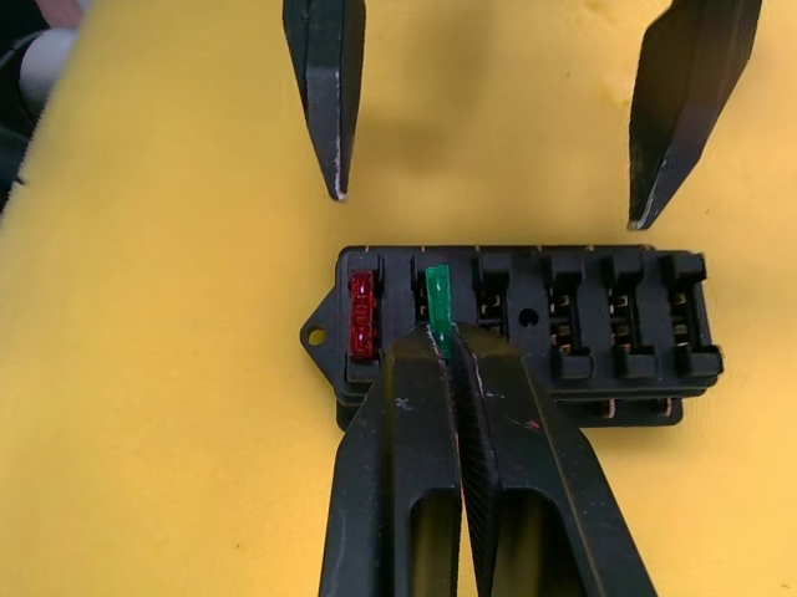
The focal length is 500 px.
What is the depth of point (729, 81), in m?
0.103
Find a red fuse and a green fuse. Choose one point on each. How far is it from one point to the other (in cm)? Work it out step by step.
Red fuse: pixel (361, 282), depth ~ 11.8 cm
Green fuse: pixel (438, 285), depth ~ 11.3 cm
Offset in the image plane ~ 1.8 cm
Depth offset = 11.8 - 11.3 = 0.5 cm
Straight-line distance = sqrt(offset in the image plane**2 + depth offset**2) = sqrt(1.8**2 + 0.5**2) = 1.9 cm
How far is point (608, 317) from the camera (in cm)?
12.0
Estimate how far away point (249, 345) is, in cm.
13.7
